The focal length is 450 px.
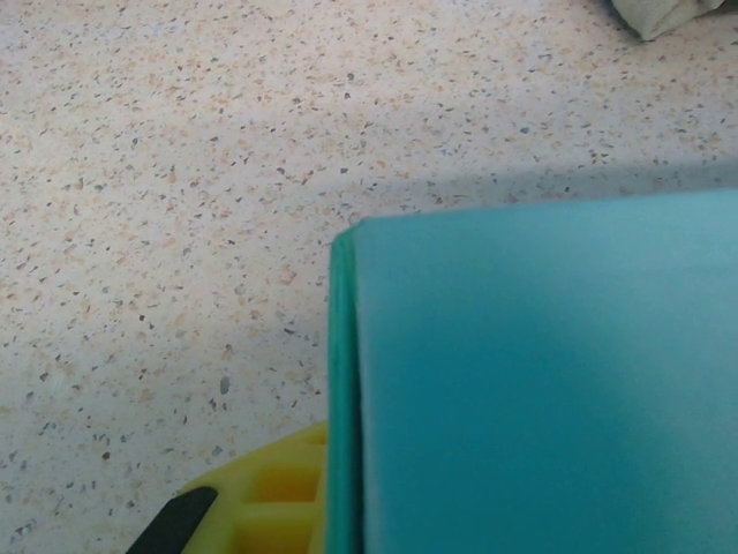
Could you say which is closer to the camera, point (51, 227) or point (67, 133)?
point (51, 227)

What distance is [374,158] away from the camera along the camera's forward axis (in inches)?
7.08

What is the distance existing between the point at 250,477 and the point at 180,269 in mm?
117

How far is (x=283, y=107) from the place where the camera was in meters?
0.20

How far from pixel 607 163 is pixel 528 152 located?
29 mm

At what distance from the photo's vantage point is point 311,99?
0.20 metres

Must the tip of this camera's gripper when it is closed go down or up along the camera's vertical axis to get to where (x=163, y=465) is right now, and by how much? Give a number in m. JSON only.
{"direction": "down", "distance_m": 0.024}

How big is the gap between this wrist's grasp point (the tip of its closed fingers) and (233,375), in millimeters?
70

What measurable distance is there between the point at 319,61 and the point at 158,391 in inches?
6.16

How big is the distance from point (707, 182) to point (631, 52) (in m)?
0.07

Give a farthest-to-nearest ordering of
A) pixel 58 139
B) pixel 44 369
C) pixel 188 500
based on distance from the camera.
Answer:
pixel 58 139 > pixel 44 369 > pixel 188 500

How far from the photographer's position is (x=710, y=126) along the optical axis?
6.81 inches

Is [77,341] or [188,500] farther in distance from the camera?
[77,341]

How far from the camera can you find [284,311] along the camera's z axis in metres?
0.15

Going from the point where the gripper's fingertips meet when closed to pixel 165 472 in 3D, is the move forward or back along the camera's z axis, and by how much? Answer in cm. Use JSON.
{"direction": "forward", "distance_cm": 4.2}

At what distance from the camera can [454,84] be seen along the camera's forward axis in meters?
0.19

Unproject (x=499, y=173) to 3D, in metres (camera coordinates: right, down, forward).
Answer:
(0.050, -0.039, 0.172)

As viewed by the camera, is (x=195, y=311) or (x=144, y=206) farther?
(x=144, y=206)

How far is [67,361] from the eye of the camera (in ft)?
0.50

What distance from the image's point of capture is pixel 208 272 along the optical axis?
0.16 m

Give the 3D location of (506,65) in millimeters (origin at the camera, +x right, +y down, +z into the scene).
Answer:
(61, -93, 196)

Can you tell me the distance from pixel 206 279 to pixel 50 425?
68 mm

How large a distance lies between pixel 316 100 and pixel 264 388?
0.12 meters

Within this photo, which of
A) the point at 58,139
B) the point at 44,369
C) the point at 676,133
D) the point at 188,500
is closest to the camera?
the point at 188,500

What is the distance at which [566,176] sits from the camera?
0.17 m

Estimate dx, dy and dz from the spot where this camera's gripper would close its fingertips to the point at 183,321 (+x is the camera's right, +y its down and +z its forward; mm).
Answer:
(-66, -19, 63)

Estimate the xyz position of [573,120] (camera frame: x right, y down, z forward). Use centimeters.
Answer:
(8.3, -6.3, 18.0)
